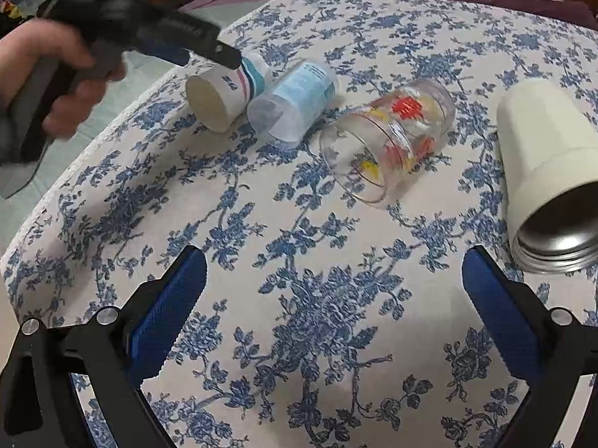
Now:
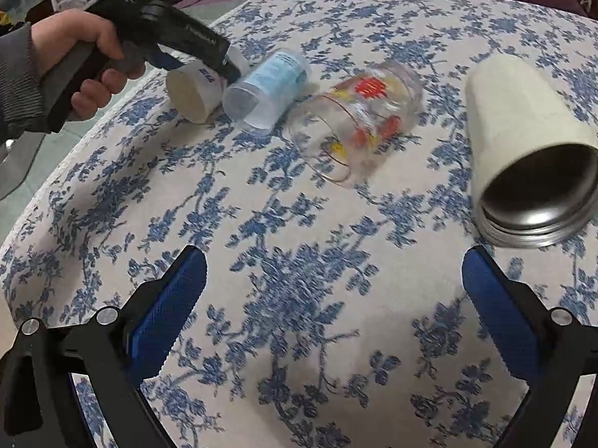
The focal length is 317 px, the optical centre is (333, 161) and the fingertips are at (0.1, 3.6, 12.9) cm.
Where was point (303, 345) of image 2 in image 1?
[336, 370]
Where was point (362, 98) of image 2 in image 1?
[399, 119]
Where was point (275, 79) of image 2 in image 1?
[303, 91]
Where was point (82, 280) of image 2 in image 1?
[96, 293]
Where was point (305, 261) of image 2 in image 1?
[337, 284]
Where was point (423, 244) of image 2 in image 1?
[455, 269]
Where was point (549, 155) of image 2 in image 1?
[586, 188]
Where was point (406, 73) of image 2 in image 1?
[439, 91]
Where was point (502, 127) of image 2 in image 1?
[541, 159]
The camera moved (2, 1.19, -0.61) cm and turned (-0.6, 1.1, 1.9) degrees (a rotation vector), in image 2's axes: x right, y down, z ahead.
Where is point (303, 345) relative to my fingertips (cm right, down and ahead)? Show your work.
Match in image 1: (336, 370)
Lens distortion: too large to triangulate
Depth ≈ 16.4 cm
Right of the camera ≈ -1.8 cm
Down from the camera ≈ 10.9 cm
Offset = (right, down, depth) - fingertips = (-1.8, 10.9, 16.4) - (0.1, 3.6, 12.9) = (-1.9, 7.3, 3.5) cm
If I closed now, would that point be between the fingertips? no
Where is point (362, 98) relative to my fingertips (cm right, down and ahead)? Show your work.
Match in image 1: (399, 119)
Lens distortion: small
Without the rotation = (399, 119) rotated by (0.6, -1.1, -1.9) degrees = (391, 114)
Shift in x = 391 - 362 = 29 px
Pixels from centre = 391 - 333 = 58 px
Depth = (focal length × move right - pixels from centre × move ahead) / shift = (317 × 2 - 58 × (-0.61)) / 29 = (634 - (-35.38)) / 29 = 669.38 / 29 = 23.1 cm
Right of the camera = (x - centre x) × depth / focal length = (362 - 333) × 23.1 / 317 = 2.1 cm
Down from the camera = (y - centre y) × depth / focal length = (98 - 161) × 23.1 / 317 = -4.6 cm
Offset = (right, down, depth) - fingertips = (2.1, -4.6, 23.1) - (0.1, 3.6, 12.9) = (2.0, -8.2, 10.2) cm
If I closed now, would that point be between the fingertips? no
